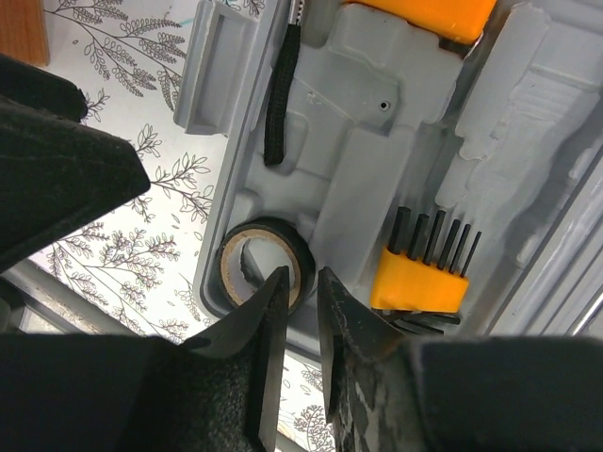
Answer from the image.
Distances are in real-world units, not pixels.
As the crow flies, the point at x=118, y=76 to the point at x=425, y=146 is 138 millimetres.
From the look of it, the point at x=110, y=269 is 201 millimetres from the camera.
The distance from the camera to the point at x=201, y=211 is 177 millimetres.
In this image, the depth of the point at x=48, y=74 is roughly 120 millimetres.
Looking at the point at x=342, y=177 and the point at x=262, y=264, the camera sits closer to the point at x=342, y=177.
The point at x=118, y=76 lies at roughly 166 millimetres from the camera.
